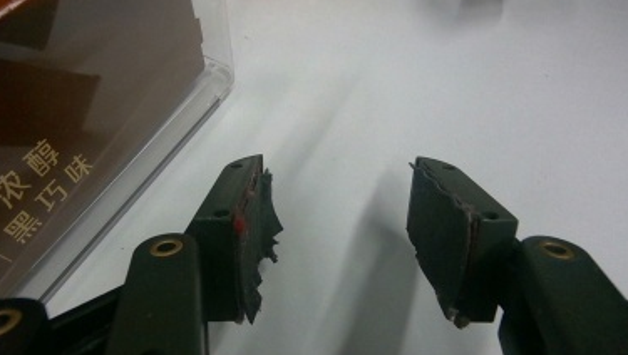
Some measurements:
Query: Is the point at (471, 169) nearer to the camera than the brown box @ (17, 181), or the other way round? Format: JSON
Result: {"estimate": "brown box @ (17, 181)"}
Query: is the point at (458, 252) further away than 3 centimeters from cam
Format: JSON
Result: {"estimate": true}
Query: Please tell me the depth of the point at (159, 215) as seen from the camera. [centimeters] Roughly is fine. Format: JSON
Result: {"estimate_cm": 11}
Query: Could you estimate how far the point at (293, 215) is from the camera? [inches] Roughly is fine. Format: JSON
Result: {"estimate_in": 5}
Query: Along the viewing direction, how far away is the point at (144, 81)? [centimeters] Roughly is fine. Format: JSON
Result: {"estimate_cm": 10}
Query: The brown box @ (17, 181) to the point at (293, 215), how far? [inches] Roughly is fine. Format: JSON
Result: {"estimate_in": 3}
